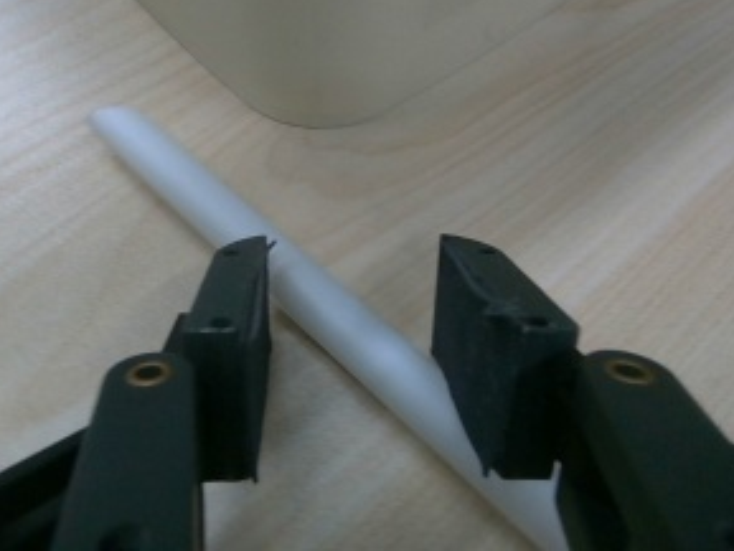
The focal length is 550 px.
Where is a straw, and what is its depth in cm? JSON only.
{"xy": [333, 311], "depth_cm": 10.9}
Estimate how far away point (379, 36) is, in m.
0.12
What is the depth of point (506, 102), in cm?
14.5
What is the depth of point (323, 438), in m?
0.10
